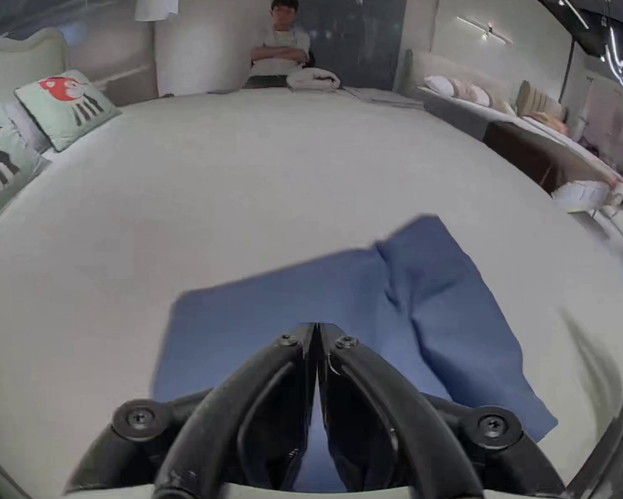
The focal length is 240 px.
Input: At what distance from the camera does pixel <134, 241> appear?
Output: 23.1 centimeters.
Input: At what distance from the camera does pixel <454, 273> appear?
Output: 21.0 centimeters.
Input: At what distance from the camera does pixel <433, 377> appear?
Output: 14.9 centimeters.
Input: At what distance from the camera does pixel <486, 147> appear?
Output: 58.2 centimeters.
